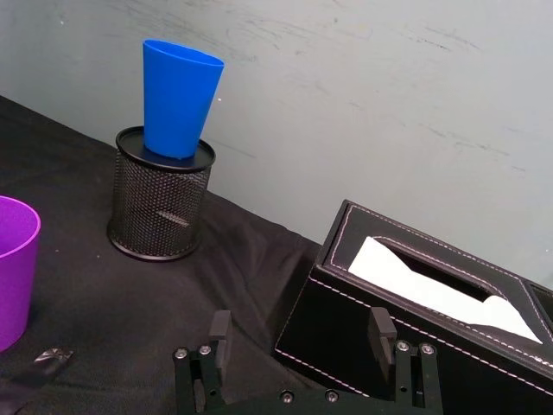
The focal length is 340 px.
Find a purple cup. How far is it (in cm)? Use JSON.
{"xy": [13, 269], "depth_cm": 17.2}
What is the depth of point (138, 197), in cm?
27.7
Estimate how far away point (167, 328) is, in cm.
25.1
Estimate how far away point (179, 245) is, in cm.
31.6
